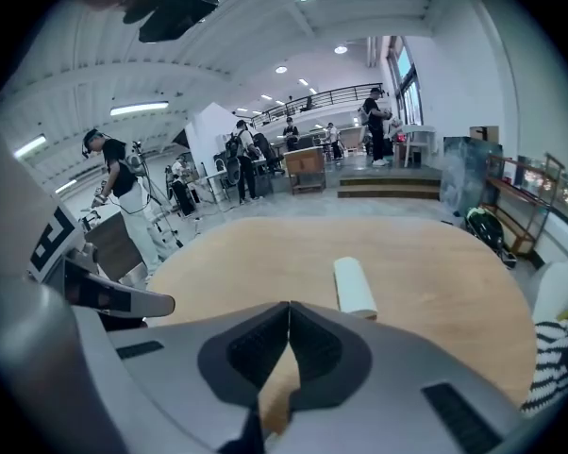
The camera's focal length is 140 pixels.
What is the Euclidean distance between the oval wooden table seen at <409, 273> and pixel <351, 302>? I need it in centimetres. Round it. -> ~14 cm
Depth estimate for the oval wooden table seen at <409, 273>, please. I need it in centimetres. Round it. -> ~20 cm
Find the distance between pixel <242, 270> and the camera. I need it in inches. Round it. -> ~13 in
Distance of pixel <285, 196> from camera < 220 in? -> yes
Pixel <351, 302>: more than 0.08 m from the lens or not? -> yes
